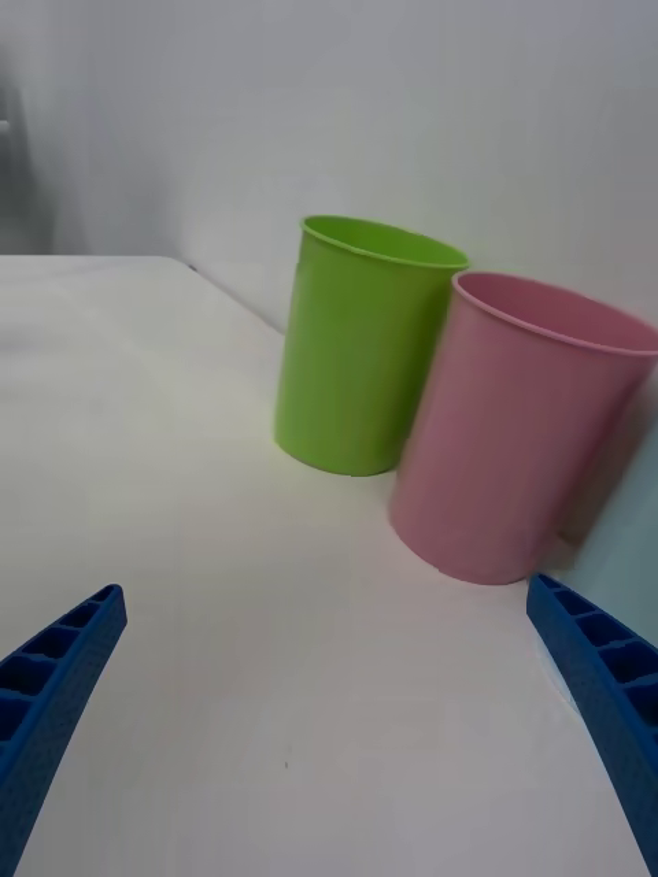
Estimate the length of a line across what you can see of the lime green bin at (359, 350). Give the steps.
Real size ≈ 26.6 cm
Opposite edges: (316, 467), (390, 226)
Size in the image = √((390 − 316)² + (467 − 226)²) = 252 px
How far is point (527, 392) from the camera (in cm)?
36.6
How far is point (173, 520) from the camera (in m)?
0.446
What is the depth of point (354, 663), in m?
0.365
